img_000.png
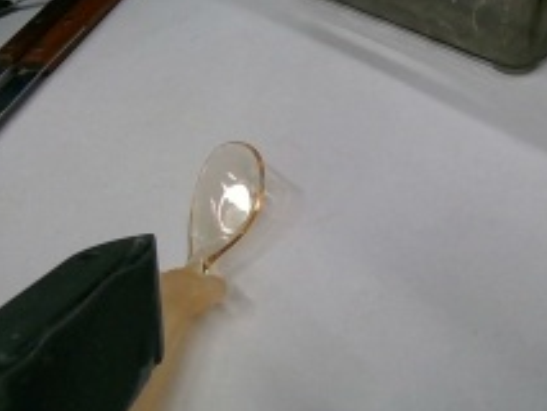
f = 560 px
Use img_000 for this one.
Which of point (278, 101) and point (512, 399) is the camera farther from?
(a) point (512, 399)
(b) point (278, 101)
(b) point (278, 101)

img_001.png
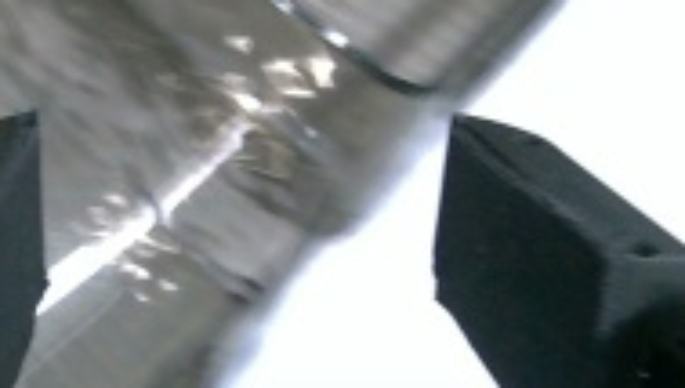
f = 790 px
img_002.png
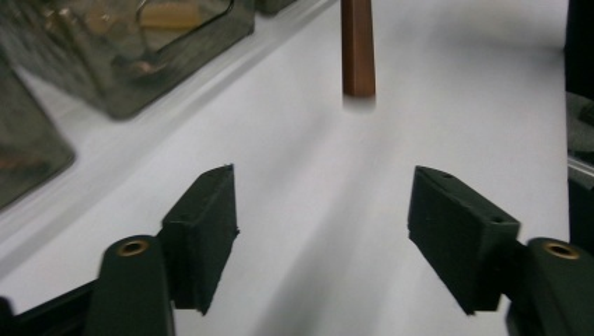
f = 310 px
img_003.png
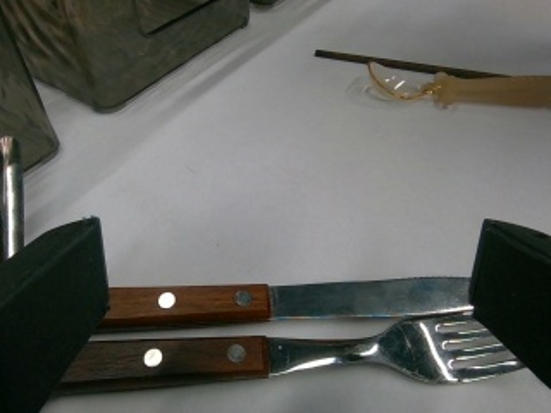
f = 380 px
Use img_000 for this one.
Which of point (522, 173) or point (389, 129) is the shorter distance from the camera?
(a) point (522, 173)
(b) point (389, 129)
(a) point (522, 173)

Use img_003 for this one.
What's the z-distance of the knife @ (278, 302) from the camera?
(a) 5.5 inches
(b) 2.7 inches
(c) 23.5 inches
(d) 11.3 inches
(a) 5.5 inches

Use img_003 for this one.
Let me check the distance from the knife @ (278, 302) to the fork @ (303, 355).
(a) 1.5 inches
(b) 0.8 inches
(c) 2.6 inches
(b) 0.8 inches

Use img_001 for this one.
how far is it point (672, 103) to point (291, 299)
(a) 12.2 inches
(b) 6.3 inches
(b) 6.3 inches

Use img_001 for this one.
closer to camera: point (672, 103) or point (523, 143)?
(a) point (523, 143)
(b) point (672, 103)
(a) point (523, 143)

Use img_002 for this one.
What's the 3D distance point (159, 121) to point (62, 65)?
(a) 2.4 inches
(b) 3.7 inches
(a) 2.4 inches

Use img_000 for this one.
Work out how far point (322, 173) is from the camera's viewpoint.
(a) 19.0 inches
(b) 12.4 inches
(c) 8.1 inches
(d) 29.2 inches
(c) 8.1 inches

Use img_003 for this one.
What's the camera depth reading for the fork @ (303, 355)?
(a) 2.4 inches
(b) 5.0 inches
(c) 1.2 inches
(b) 5.0 inches

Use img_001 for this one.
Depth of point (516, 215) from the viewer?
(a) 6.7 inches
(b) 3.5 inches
(b) 3.5 inches

